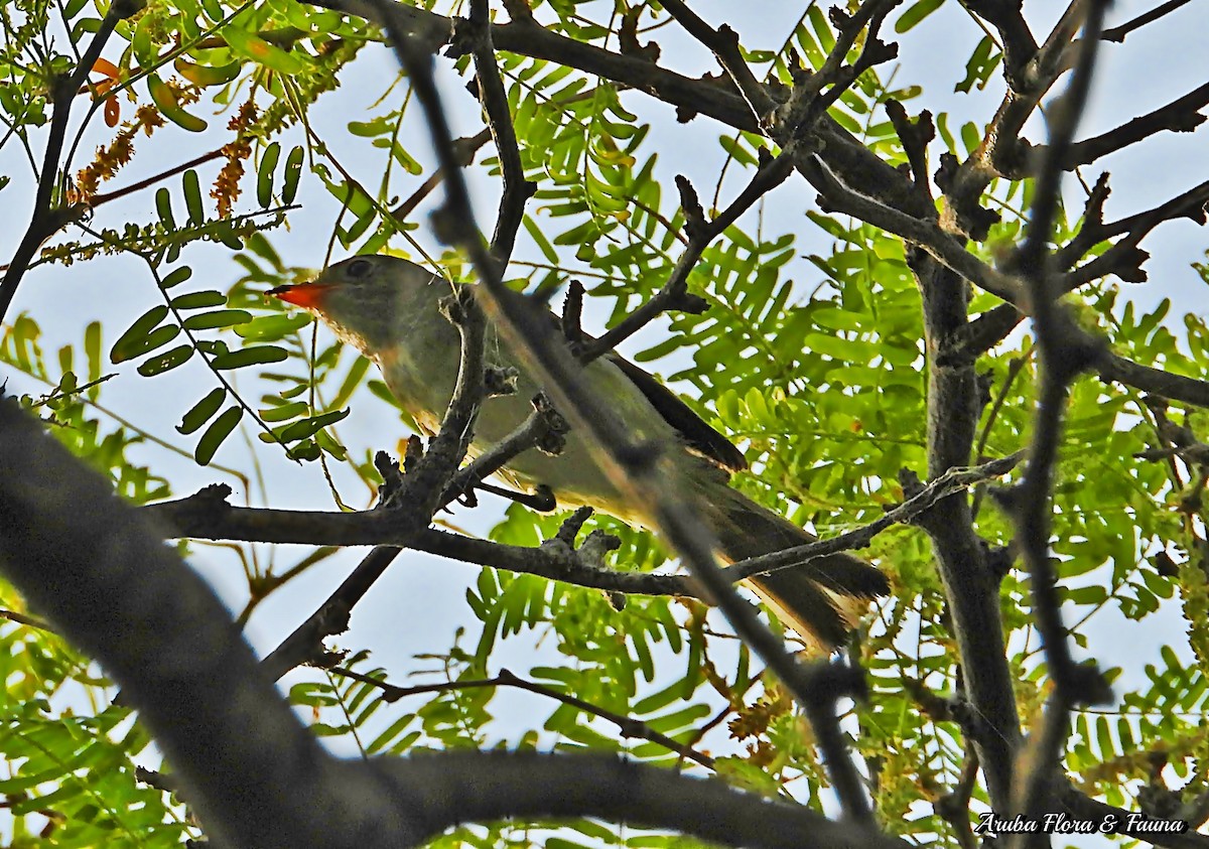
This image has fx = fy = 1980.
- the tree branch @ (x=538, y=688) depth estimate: 0.48 meters
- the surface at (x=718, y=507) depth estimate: 0.58 meters
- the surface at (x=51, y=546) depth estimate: 0.31 meters
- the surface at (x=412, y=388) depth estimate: 0.59 meters
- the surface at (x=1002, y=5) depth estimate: 0.42 meters
